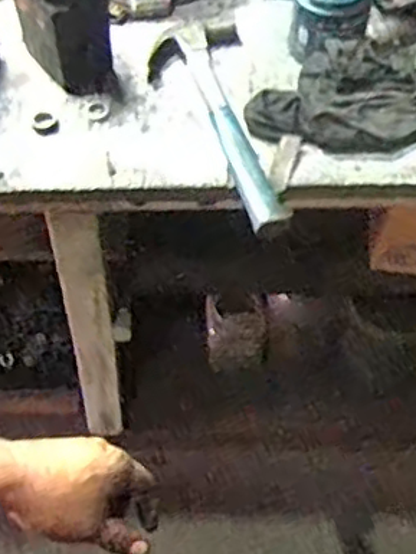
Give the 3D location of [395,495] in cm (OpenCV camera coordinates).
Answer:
(34.9, 40.8, 157.1)

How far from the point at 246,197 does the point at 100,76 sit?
275 millimetres

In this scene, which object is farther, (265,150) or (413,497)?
(413,497)

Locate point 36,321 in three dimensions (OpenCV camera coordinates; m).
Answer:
(-0.322, 0.082, 1.525)

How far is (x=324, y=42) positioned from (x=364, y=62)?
0.057 meters

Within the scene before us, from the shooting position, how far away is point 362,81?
3.103 feet

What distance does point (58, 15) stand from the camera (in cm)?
89.7

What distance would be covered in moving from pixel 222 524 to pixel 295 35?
0.933 metres

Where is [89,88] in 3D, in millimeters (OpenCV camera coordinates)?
(-147, -234, 999)

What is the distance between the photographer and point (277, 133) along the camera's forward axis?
36.77 inches

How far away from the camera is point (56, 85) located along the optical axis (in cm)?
100.4

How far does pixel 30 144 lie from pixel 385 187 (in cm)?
41.0

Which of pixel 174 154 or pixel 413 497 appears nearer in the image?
pixel 174 154

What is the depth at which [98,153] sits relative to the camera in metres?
0.938

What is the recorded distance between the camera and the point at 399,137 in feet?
3.062

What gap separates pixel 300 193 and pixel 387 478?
83.8 cm

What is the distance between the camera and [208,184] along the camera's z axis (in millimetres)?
903

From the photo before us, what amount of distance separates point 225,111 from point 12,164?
25.7 centimetres

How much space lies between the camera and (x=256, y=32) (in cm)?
108.4

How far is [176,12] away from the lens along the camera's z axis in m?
1.082

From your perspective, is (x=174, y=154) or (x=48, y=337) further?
(x=48, y=337)
